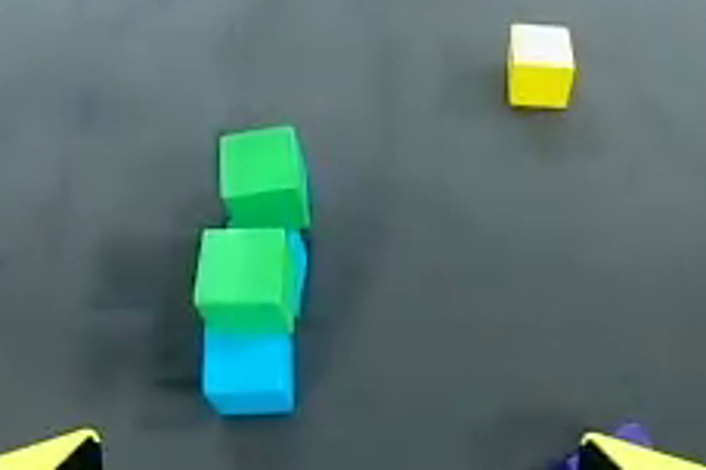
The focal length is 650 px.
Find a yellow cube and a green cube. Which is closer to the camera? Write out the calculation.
Yellow cube: at (537, 51), depth ≈ 30.4 cm
Green cube: at (239, 261), depth ≈ 22.5 cm
Compare the depths: 22.5 < 30.4
Closer to the camera: green cube
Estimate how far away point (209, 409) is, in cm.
25.5
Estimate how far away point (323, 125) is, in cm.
33.2
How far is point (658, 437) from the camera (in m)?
0.226
